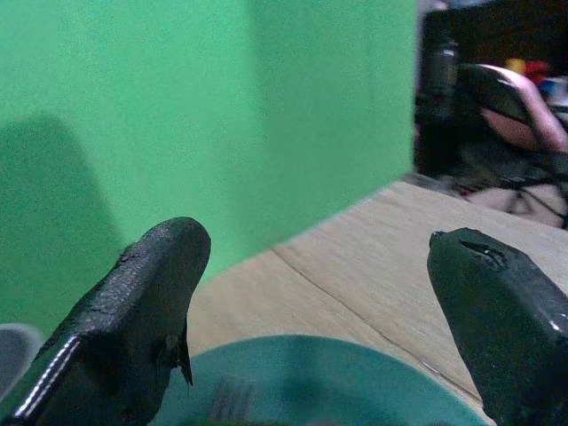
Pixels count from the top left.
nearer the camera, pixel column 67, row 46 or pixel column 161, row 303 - Pixel column 161, row 303
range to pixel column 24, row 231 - 25 cm
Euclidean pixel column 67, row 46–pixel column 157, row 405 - 24 cm
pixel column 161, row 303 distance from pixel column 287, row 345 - 18 cm
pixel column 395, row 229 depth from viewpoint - 39 cm
